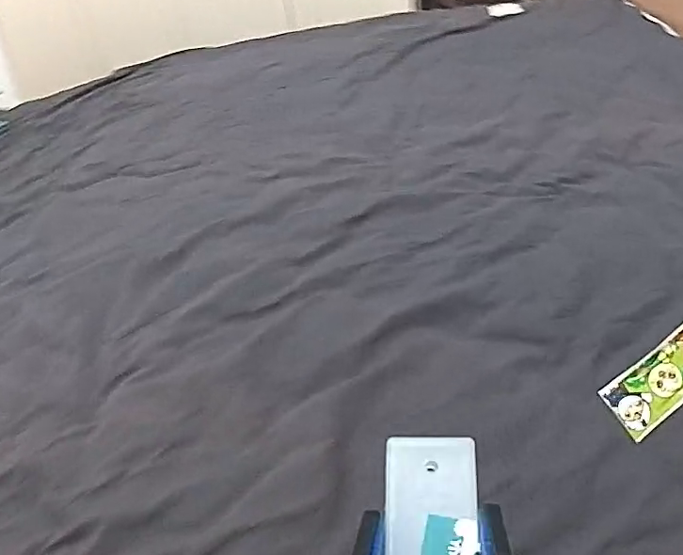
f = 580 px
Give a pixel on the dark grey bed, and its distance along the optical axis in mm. (277,288), 476 millimetres
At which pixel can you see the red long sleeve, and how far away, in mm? not in this picture
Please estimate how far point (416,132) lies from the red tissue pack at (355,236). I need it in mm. red tissue pack not visible
